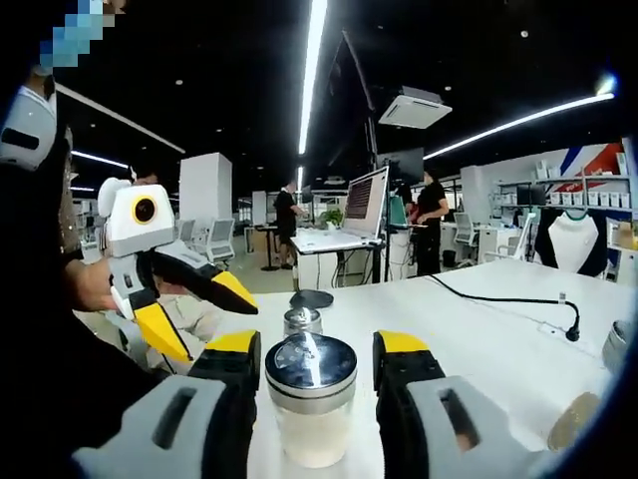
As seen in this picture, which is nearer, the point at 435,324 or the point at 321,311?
the point at 435,324

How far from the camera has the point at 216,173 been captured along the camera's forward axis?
4.46m

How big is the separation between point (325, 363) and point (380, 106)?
3508mm

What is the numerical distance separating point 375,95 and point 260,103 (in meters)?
1.84

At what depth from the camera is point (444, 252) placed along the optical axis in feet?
10.94

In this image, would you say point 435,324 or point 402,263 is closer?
point 435,324

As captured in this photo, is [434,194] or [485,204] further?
[485,204]

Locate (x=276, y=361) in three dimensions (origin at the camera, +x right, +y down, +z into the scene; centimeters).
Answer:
(-2.2, 6.9, 10.3)

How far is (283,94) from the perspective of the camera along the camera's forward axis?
267.6 cm

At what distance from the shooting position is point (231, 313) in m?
0.42

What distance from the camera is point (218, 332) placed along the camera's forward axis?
0.33 meters

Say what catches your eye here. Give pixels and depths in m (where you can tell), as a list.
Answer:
- smaller metal-capped shaker (302, 321): 0.220 m
- black cable (500, 299)
- seasoning bottle (311, 414): 0.080 m
- round cork mat (573, 419)

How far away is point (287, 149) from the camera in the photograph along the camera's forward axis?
4.98 m

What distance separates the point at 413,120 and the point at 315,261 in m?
2.72

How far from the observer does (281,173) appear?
19.042 feet

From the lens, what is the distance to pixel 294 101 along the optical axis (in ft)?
9.51

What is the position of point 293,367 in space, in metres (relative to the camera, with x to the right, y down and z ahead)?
(-0.012, 0.069, 0.098)

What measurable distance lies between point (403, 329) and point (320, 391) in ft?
1.01
